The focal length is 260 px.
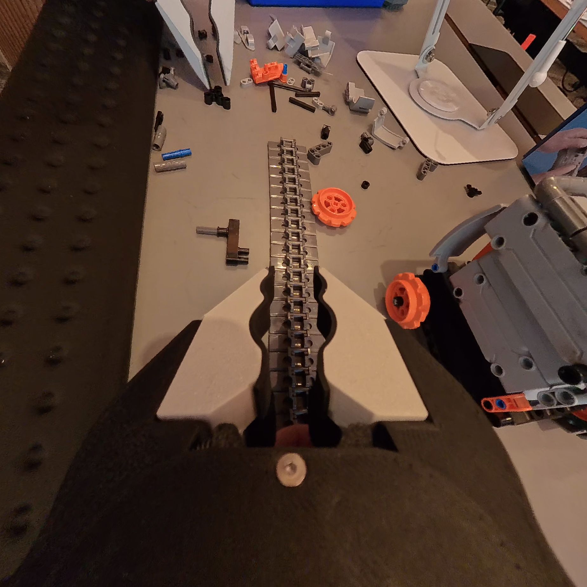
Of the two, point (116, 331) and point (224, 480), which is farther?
point (116, 331)

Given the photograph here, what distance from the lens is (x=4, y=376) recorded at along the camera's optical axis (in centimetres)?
11.8

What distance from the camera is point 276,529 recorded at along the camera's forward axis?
0.138 ft

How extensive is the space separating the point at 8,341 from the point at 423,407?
18.1cm

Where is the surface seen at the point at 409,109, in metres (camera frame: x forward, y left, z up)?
(0.328, -0.149, 0.236)

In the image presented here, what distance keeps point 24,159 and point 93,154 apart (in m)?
0.038

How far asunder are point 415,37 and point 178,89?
1.440ft

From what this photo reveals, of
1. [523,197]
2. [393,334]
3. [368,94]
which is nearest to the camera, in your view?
[393,334]

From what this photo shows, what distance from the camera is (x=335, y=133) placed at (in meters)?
0.281

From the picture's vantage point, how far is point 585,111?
0.892ft

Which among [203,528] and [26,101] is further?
[26,101]

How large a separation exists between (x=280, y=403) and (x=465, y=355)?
12.0 cm

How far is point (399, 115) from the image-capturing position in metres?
0.317

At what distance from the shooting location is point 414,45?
422mm

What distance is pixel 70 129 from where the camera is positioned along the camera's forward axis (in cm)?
18.3

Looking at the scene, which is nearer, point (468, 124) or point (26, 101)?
point (26, 101)

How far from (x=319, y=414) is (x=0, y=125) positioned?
28.4 cm

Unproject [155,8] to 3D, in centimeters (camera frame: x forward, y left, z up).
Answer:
(27.9, 15.0, 31.0)

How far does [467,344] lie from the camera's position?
160mm

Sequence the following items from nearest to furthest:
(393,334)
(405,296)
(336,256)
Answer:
1. (393,334)
2. (405,296)
3. (336,256)

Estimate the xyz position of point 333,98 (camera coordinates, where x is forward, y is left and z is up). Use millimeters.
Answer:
(308, -48, 234)

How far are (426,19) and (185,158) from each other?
592 mm

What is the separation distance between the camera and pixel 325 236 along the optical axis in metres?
0.219
